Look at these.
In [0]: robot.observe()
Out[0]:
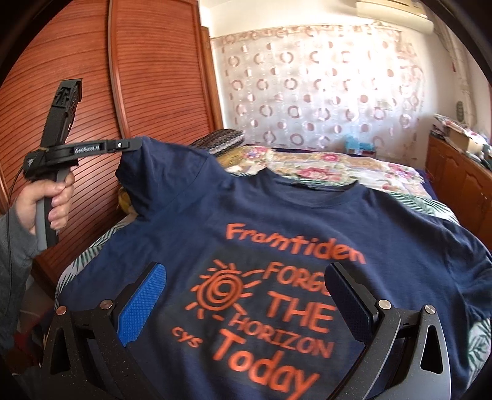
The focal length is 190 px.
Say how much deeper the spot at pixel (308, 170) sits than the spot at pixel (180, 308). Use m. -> Just about 0.920 m.
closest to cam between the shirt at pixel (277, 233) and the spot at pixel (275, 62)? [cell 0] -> Closer: the shirt at pixel (277, 233)
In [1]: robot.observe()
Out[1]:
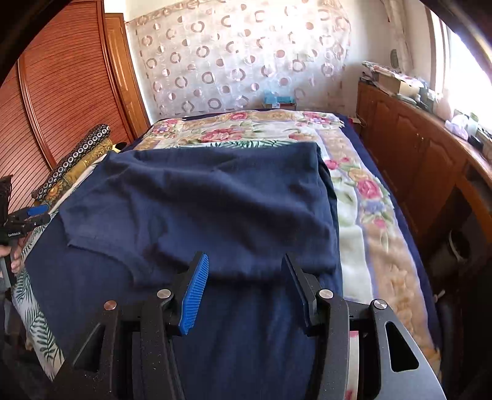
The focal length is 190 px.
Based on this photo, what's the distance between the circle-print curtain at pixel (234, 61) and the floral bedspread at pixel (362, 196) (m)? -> Approximately 1.787 m.
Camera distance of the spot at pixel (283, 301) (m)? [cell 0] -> Roughly 0.192 m from the viewpoint.
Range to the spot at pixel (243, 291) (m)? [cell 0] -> About 0.212 m from the camera.
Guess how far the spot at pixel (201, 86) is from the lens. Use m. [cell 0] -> It's 1.147 m away.
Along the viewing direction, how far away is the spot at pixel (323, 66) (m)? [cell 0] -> I'd say 1.385 m.
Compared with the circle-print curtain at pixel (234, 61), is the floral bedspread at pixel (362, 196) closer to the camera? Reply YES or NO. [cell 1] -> YES
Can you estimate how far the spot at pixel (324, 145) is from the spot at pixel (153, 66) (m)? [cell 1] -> Roughly 2.050 m.
